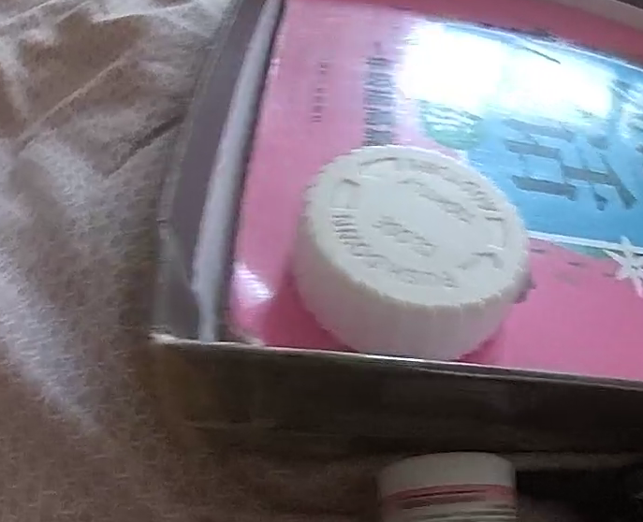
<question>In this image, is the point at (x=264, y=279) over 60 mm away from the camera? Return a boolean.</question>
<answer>true</answer>
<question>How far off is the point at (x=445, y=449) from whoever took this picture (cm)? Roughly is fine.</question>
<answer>11</answer>
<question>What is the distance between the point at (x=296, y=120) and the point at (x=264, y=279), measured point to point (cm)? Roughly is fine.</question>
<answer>6</answer>
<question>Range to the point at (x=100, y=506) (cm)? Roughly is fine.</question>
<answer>9</answer>
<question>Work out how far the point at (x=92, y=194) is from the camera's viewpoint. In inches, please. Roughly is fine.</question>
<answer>6</answer>
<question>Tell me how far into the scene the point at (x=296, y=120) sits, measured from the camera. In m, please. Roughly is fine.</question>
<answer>0.17</answer>
